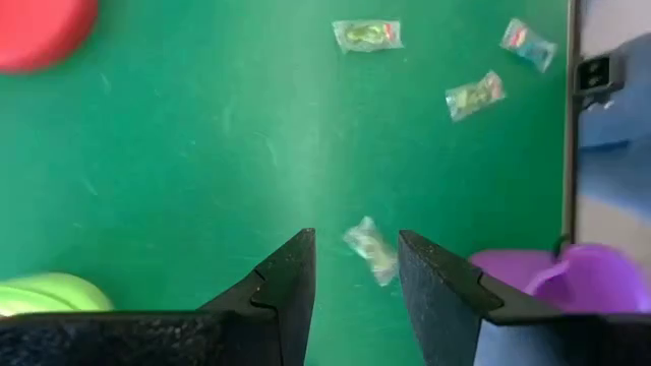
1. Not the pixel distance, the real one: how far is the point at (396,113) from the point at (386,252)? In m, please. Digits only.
0.160
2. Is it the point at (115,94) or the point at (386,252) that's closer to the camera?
point at (115,94)
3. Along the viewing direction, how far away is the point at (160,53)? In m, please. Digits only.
0.313
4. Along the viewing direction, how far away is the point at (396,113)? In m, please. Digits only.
0.378
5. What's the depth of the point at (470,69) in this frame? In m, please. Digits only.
0.403
